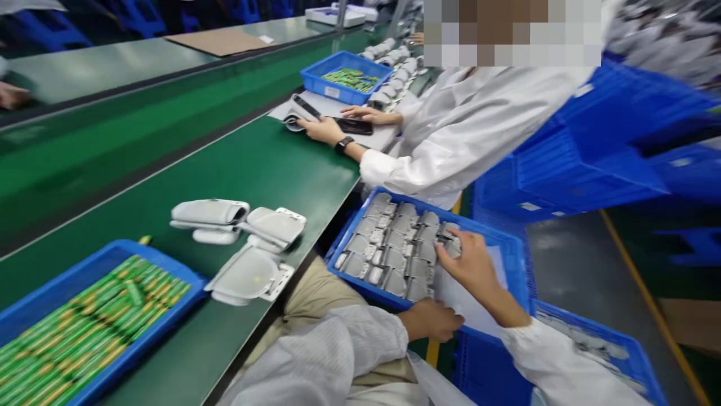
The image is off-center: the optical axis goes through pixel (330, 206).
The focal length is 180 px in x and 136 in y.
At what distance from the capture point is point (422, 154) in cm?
35.9

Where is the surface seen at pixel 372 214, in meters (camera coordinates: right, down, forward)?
(0.134, 0.035, 0.564)

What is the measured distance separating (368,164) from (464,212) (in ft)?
5.05

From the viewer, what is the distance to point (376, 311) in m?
0.36

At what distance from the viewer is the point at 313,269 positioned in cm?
43.1

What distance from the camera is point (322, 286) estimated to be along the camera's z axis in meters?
0.39

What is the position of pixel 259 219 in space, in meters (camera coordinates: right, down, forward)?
(-0.102, 0.025, 0.253)

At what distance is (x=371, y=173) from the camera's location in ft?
1.33

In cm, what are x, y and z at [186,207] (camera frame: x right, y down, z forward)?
(-20.3, 0.2, 25.0)

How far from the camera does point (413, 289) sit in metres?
0.47

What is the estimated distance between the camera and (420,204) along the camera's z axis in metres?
0.64

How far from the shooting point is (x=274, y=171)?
0.51 meters

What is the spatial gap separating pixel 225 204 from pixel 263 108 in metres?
0.54

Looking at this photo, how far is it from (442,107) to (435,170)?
235 millimetres

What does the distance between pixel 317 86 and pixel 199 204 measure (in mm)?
632

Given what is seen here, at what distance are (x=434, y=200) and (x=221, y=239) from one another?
67.3cm

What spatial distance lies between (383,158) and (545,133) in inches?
63.14

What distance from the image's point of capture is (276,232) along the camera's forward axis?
248 mm
